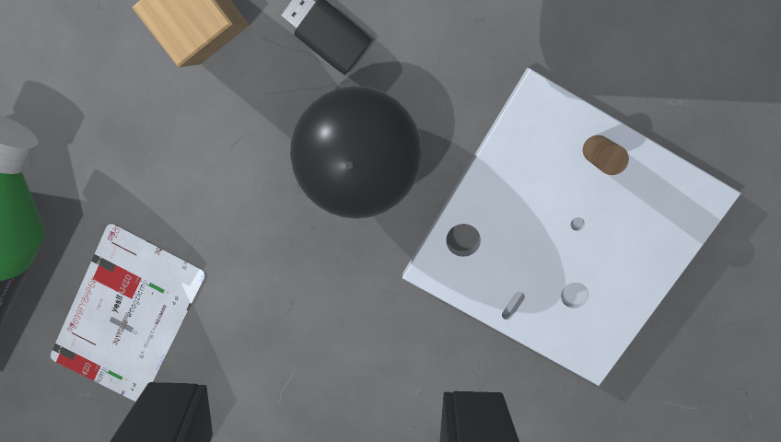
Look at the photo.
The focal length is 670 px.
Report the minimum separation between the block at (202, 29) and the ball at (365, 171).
5 cm

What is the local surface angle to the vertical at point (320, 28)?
90 deg

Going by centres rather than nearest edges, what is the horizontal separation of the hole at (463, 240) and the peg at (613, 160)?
7 cm

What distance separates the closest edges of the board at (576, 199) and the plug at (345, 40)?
7 cm

